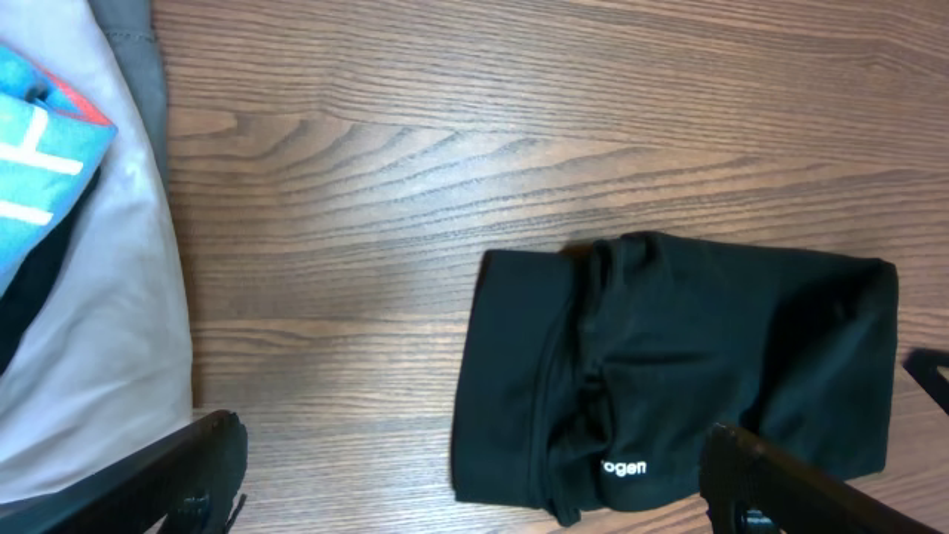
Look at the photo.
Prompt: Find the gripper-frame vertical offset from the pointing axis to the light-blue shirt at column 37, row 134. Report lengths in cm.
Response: 4.1 up

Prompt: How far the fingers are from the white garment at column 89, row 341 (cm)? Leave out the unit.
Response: 22.0

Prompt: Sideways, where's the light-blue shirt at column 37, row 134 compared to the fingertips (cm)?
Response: 15.1 to the left

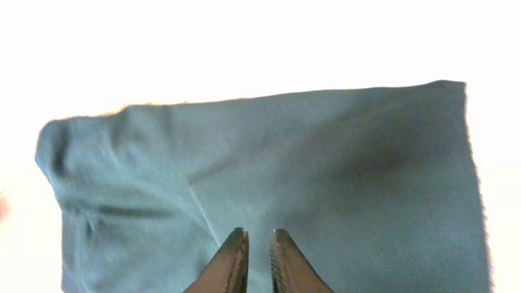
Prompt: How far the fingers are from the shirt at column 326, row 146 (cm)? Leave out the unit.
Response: 8.7

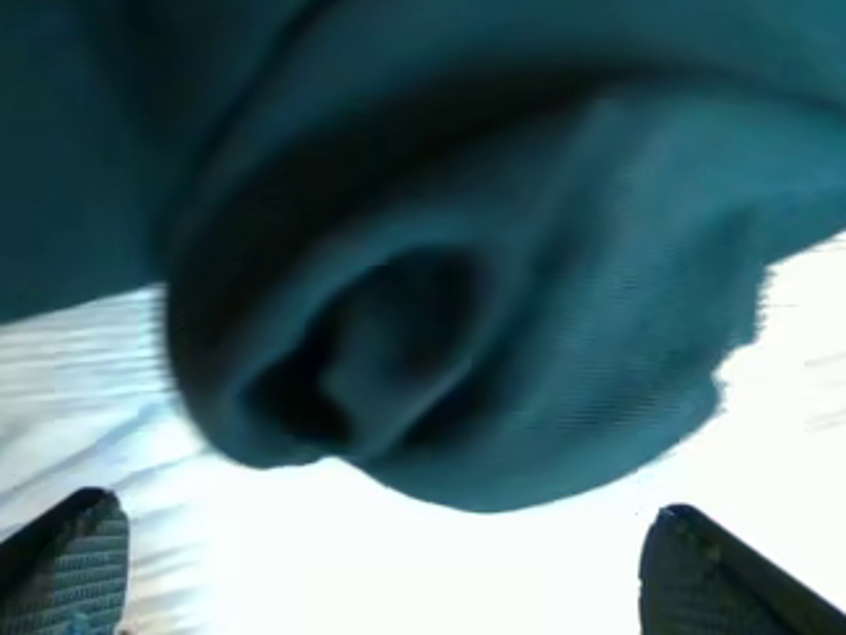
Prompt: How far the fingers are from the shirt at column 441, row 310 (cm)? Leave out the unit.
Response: 9.6

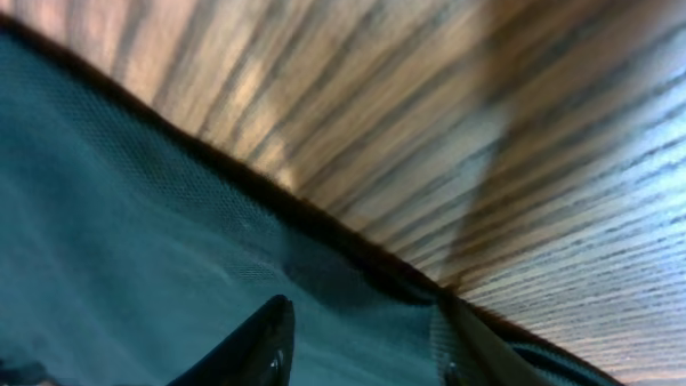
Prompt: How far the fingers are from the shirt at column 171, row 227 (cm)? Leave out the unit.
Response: 5.7

